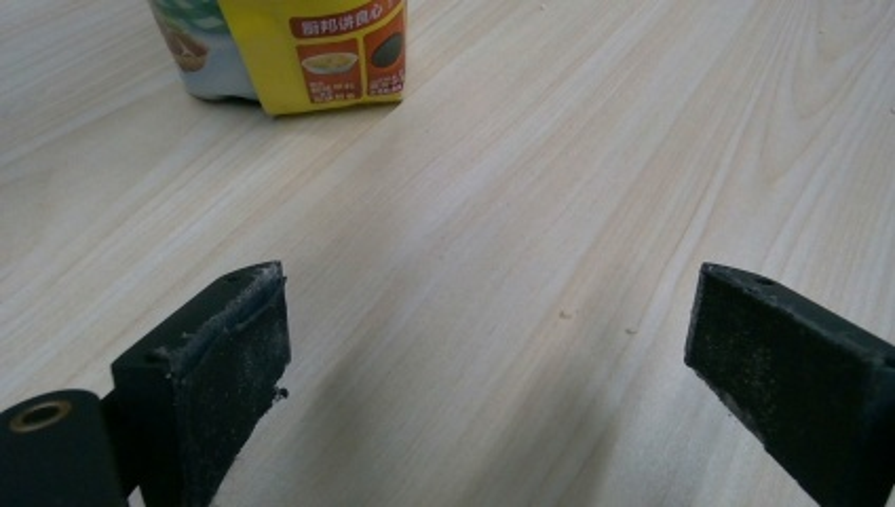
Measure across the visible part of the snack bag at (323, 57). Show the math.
Real size: about 4.7 cm
Endpoints: (241, 57), (404, 57)
Apparent size = 404 - 241 = 163 px
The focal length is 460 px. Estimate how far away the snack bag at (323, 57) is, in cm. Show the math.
Depth = focal length * real size / apparent size = 460 * 4.7 / 163 = 13.3 cm
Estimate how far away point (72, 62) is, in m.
0.168
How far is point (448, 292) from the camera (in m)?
0.130
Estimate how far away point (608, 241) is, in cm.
14.1
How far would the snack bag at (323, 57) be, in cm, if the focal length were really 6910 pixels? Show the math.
Depth = focal length * real size / apparent size = 6910 * 4.7 / 163 = 199.2 cm
